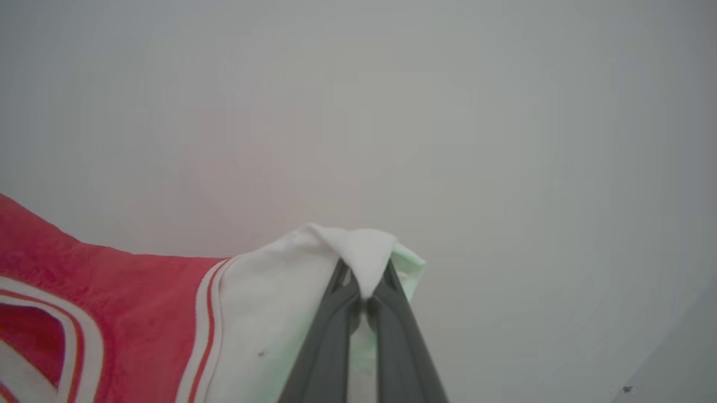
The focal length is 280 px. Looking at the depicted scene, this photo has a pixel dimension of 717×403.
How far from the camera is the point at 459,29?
0.928ft

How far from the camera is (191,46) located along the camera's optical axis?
0.300 meters

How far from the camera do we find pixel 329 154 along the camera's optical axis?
1.029 ft

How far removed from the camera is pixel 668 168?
0.938ft

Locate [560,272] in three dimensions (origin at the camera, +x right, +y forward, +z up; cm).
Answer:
(23.7, 32.0, -8.3)

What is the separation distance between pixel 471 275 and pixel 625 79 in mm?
263

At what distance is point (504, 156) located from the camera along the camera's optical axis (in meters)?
0.292

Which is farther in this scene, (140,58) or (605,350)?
(605,350)

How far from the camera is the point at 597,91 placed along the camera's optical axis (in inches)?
11.03

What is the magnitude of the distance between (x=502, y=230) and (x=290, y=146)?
26.0 cm

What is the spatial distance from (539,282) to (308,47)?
1.239 feet

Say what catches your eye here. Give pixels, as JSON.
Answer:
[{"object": "garment", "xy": [112, 303]}]

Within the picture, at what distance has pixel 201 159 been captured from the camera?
0.350 meters

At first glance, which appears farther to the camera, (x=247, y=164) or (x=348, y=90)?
(x=247, y=164)

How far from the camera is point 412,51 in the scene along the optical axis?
287 mm

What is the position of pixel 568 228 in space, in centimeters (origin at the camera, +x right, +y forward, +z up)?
(23.5, 30.4, -3.0)

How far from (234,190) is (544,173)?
0.363 meters
